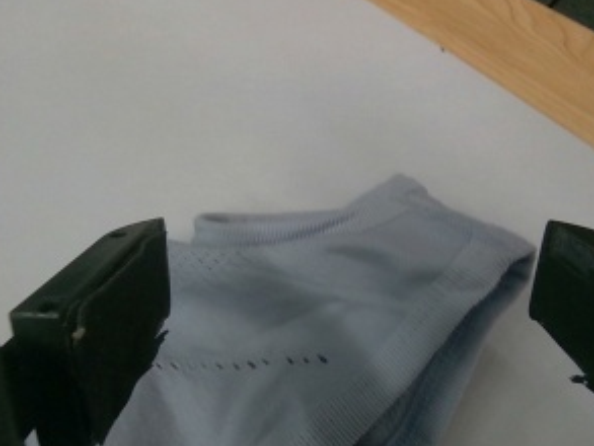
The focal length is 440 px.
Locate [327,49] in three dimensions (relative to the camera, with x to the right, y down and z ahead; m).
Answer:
(0.018, -0.102, 0.257)

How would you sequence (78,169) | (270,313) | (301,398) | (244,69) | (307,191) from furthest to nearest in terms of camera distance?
(244,69), (78,169), (307,191), (270,313), (301,398)

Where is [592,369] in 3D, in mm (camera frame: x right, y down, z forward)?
(52, 26, 77)

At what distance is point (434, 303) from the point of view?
6.44 inches

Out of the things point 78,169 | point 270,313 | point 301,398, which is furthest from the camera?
point 78,169

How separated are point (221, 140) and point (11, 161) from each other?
115 millimetres

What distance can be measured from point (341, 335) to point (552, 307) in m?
0.090

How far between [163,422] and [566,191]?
19.7 centimetres

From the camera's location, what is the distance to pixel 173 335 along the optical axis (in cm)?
17.8

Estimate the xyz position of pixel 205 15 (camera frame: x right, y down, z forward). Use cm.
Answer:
(-5.9, -13.5, 28.4)

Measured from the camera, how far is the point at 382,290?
0.565ft

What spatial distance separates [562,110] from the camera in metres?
0.246

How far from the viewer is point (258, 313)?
0.178m

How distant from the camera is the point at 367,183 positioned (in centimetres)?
21.0

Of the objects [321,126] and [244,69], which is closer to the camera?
[321,126]

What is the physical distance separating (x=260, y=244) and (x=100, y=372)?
12.4 cm

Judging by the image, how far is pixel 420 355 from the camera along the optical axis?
0.501 feet

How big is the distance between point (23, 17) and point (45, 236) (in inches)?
7.24

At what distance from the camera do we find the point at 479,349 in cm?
16.5

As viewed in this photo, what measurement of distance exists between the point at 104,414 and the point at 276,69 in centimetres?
21.9

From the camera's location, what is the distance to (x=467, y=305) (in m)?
0.160

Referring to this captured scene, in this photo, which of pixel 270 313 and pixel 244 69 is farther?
pixel 244 69

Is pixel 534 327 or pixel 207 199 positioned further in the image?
pixel 207 199
